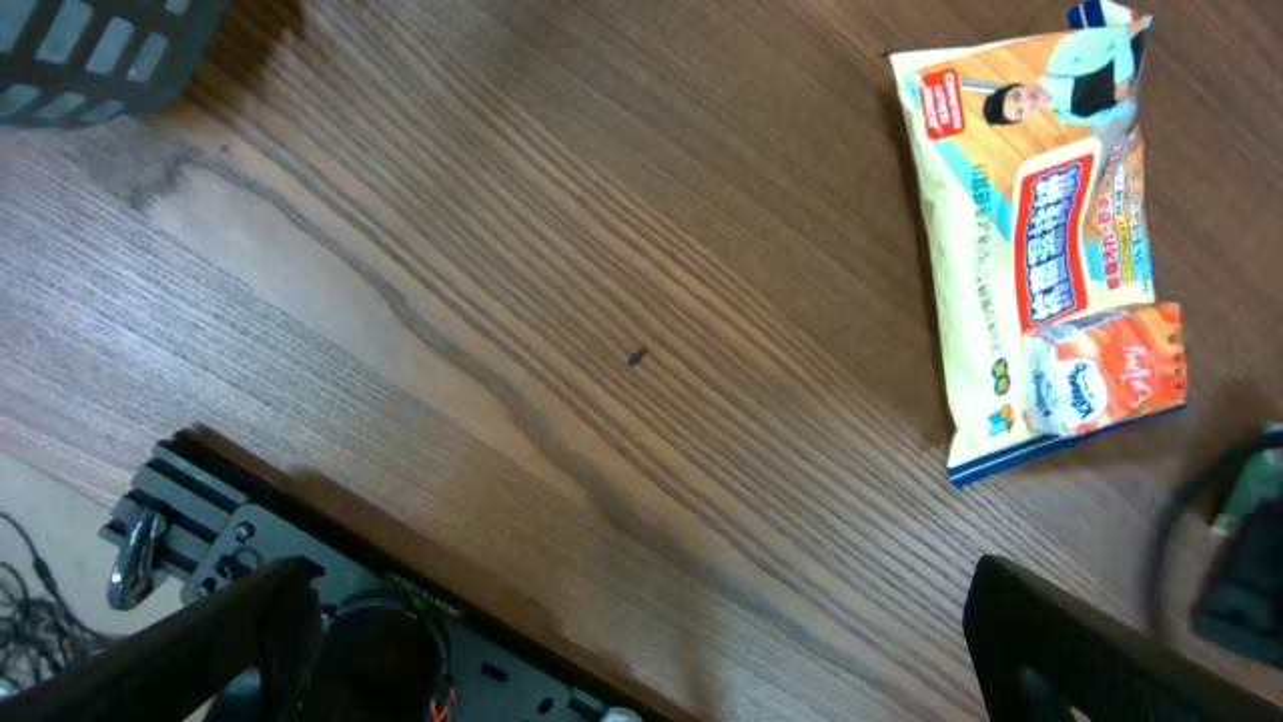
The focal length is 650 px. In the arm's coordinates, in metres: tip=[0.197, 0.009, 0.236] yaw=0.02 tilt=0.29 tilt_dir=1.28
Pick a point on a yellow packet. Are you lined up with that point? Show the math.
Yellow packet: pixel (1053, 241)
Where the gripper would land: (598, 339)
Error right in the image ≈ 0.225 m
Error up in the image ≈ 0.054 m
Image right, in the arm's axes = (cos(yaw), sin(yaw)) = (cos(0.02), sin(0.02)) = (1.000, 0.020)
Image up, in the arm's axes = (-sin(yaw), cos(yaw)) = (-0.020, 1.000)
Move = error right × image right + error up × image up = 0.225 × (1.000, 0.020) + 0.054 × (-0.020, 1.000) = (0.224, 0.058) m
New position = tip + move = (0.197, 0.009) + (0.224, 0.058) = (0.421, 0.067) m
Distance to move = √(0.224² + 0.058²) = 0.231 m
Lined up (within 0.02 m)? 0.231 ≥ 0.02, so no
